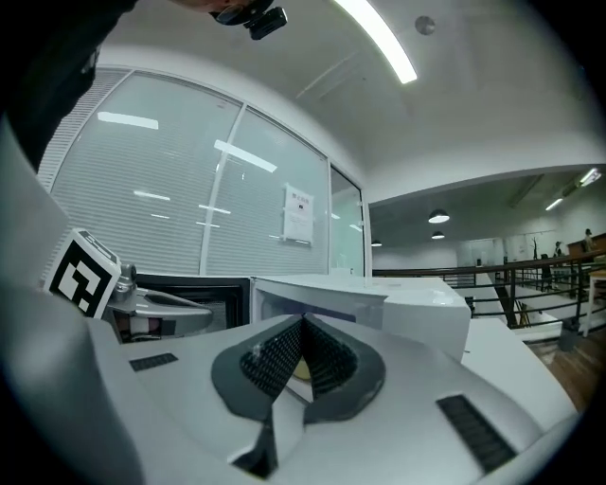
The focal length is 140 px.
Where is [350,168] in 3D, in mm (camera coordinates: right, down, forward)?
(703, -1101, 1945)

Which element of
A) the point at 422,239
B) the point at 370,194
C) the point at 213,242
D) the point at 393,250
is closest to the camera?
the point at 213,242

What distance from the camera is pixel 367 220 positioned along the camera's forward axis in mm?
2137

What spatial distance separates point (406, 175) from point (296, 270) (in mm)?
2098

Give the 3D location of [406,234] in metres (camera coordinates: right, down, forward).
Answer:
(3.667, -0.264, 4.465)

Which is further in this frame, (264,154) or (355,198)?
(355,198)

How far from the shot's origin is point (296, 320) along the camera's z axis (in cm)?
9.7

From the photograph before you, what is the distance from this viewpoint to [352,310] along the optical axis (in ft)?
0.549

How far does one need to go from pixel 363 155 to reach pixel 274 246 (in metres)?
2.512

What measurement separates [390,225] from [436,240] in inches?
70.00

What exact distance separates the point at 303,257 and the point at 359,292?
1.015 m

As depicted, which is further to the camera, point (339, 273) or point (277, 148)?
point (277, 148)

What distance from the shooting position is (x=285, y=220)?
3.559ft

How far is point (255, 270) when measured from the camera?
2.935 ft

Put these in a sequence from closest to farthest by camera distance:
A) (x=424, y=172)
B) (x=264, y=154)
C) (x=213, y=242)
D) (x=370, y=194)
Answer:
(x=213, y=242)
(x=264, y=154)
(x=424, y=172)
(x=370, y=194)

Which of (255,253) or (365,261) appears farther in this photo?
(365,261)

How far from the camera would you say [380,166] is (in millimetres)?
2093

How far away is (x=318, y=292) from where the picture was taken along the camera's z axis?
0.677ft

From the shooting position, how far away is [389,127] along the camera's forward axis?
1.960 metres

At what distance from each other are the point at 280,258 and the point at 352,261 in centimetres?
109.4

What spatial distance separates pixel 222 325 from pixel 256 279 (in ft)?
0.492

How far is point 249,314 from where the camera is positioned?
1.132 feet

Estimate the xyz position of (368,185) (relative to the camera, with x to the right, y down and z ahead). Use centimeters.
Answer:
(111.0, -96.8, 223.0)
